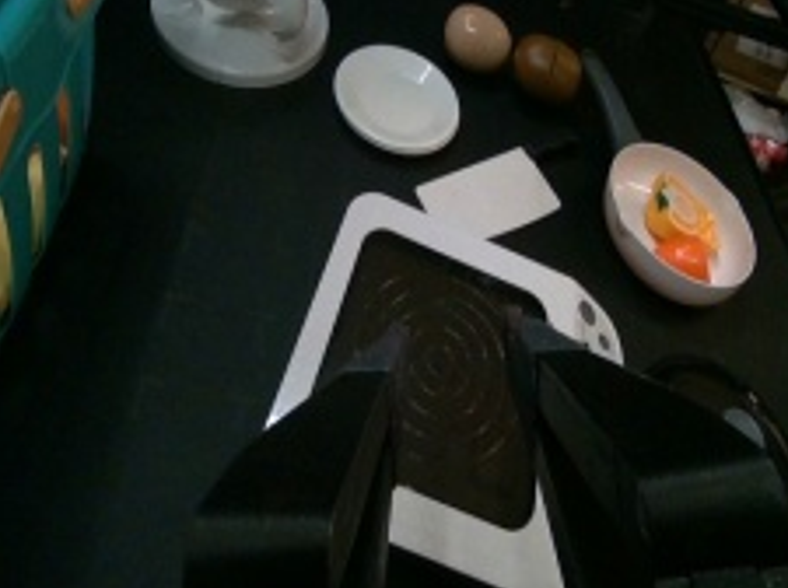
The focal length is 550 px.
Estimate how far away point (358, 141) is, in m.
0.394
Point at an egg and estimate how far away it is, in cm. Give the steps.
Position in the image: (478, 40)
Opposite edges: (446, 38), (509, 38)
Span in pixels = 509 − 446 = 63 px
True span ≈ 5.3 cm
Depth = focal length × true span ÷ span in pixels = 550 × 5.3 ÷ 63 = 46.3 cm
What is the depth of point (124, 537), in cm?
23.0
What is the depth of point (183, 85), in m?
0.379
